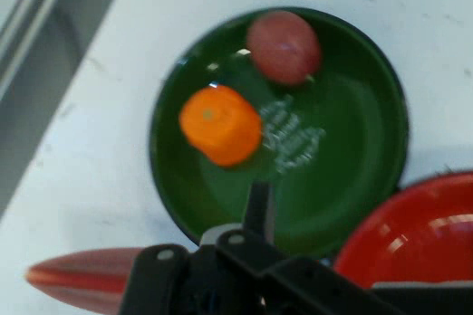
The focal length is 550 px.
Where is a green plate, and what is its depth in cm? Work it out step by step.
Location: (331, 154)
Opposite edges: (154, 111), (406, 146)
Size in pixels = √((406 − 154)² + (146 − 111)²) = 254 px
True size ≈ 22.1 cm
Distance = focal length × true size / size in pixels = 550 × 22.1 / 254 = 47.9 cm
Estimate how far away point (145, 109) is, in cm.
52.2
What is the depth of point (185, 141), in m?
0.490
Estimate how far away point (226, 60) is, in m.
0.505
